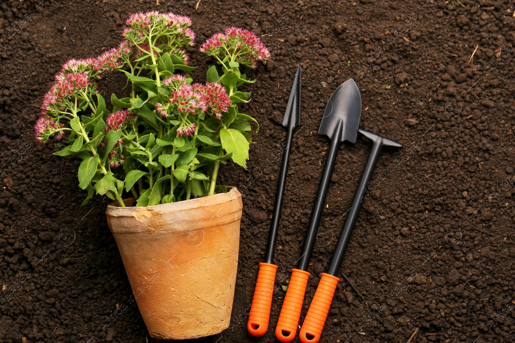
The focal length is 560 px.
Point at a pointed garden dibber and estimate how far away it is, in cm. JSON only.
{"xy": [267, 266], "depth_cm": 57.6}
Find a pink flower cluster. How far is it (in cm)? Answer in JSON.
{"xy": [194, 97], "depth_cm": 48.6}
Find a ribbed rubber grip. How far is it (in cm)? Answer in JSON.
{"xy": [262, 300], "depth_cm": 56.7}
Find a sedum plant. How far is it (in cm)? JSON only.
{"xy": [155, 111], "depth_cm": 51.4}
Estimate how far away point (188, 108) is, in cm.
48.1
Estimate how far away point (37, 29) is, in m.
0.618
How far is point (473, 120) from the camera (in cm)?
61.0
